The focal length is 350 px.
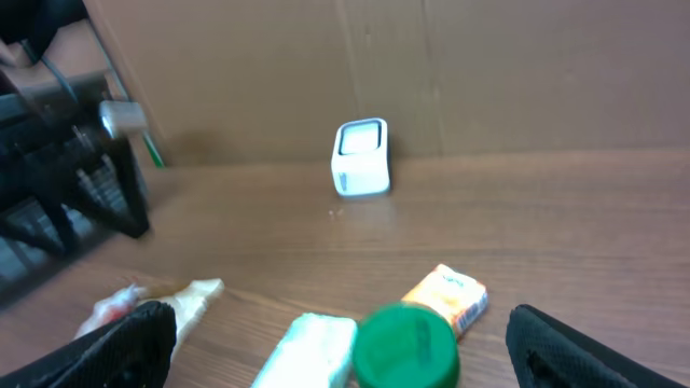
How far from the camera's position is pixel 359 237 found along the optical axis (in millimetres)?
467

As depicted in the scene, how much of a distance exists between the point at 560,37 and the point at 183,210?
69.6cm

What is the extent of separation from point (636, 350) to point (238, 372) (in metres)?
0.325

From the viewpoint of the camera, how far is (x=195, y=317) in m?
0.402

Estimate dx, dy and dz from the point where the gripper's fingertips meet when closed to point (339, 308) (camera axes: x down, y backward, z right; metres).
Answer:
(0.086, -0.269, -0.003)

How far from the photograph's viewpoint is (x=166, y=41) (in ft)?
2.609

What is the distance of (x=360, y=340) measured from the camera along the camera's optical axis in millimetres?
222

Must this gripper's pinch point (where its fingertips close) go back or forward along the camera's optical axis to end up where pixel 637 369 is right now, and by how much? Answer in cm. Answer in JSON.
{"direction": "back", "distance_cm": 3.4}

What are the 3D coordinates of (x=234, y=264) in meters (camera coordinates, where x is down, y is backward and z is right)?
(0.100, -0.482, -0.148)

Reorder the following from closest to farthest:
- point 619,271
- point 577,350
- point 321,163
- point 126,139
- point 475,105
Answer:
1. point 577,350
2. point 126,139
3. point 619,271
4. point 475,105
5. point 321,163

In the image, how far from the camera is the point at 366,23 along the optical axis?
22.72 inches

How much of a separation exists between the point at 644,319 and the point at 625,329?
19 millimetres

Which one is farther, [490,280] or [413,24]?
[413,24]

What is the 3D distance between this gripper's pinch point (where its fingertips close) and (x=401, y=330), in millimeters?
140

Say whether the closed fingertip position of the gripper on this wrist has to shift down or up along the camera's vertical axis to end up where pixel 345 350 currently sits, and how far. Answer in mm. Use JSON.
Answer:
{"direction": "down", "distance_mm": 95}

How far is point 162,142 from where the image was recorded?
3.284 ft

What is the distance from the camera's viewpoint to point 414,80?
1.936ft

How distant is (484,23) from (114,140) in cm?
49.4

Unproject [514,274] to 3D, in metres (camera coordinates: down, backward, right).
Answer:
(0.082, -0.348, 0.173)

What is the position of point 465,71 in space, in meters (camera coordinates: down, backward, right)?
(-0.190, -0.548, 0.194)

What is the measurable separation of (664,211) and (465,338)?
276 mm

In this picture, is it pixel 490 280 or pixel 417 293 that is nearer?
pixel 417 293

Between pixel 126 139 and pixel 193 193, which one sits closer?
pixel 126 139

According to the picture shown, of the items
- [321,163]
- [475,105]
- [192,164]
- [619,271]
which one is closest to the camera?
[619,271]

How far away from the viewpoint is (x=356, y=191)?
558mm

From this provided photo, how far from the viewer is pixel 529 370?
0.084 metres

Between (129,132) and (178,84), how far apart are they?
61.0 cm
